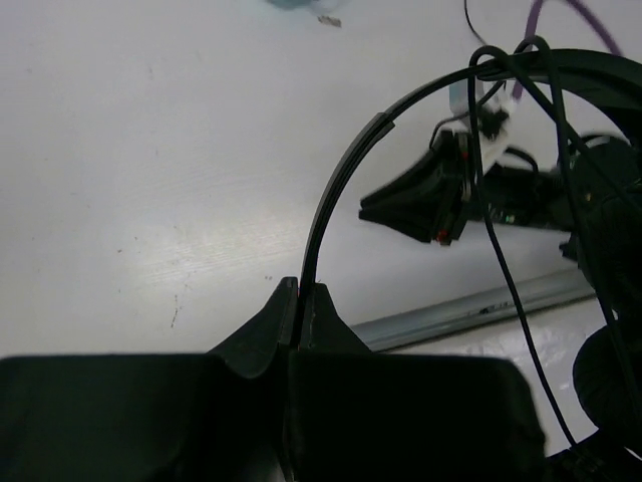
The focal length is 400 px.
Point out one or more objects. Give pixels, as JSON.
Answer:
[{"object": "thin band", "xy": [331, 192]}]

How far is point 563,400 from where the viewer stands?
0.485 meters

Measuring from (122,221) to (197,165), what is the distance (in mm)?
116

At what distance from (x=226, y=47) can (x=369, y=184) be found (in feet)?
0.829

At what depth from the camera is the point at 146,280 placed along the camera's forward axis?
0.487 m

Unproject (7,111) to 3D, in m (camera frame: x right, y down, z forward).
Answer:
(-0.394, -0.166, 0.490)

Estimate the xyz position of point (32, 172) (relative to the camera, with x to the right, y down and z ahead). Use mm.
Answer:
(-361, -91, 488)

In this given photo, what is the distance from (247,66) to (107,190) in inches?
9.23

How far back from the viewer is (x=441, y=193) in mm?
348

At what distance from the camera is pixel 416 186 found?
37.2 centimetres

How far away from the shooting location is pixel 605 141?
283 mm

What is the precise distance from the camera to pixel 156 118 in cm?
49.4

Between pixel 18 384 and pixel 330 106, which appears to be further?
pixel 330 106

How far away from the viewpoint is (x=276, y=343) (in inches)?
3.42

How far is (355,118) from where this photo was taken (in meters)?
0.499

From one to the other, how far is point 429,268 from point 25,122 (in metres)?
0.541

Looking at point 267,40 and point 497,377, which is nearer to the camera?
point 497,377

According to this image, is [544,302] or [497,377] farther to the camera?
[544,302]
